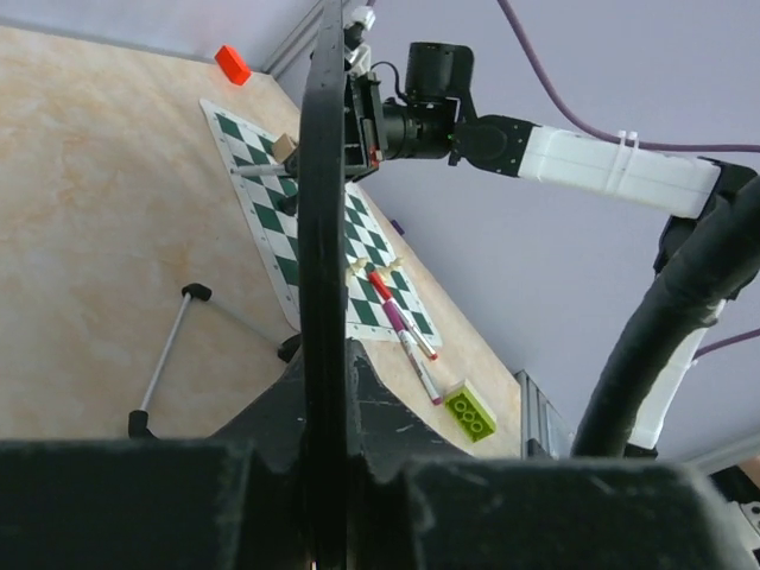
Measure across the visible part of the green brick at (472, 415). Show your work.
Actual size ≈ 6.9 cm
Edge pixels: (453, 390), (488, 434)
Size in pixels = √((488 - 453)² + (434 - 390)²) = 56 px
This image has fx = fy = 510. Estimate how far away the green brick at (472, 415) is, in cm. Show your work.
Distance = focal length × actual size / size in pixels = 510 × 6.9 / 56 = 62.8 cm
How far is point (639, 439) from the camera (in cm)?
58.4
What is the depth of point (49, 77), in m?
0.433
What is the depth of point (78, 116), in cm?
43.1
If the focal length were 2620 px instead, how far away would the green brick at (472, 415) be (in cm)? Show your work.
Distance = focal length × actual size / size in pixels = 2620 × 6.9 / 56 = 322.8 cm
